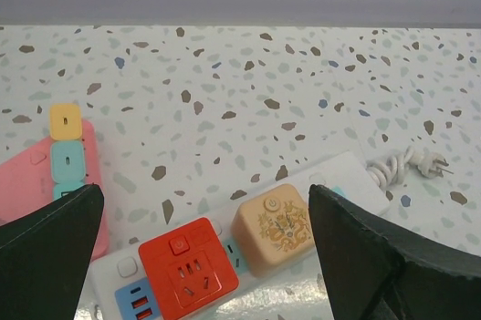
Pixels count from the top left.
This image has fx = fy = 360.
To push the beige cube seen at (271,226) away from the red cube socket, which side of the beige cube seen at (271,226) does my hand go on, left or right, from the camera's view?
left
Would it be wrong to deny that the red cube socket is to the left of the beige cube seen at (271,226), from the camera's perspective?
yes
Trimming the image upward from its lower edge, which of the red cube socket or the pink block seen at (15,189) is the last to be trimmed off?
the pink block
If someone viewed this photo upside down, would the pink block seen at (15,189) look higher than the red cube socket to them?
no
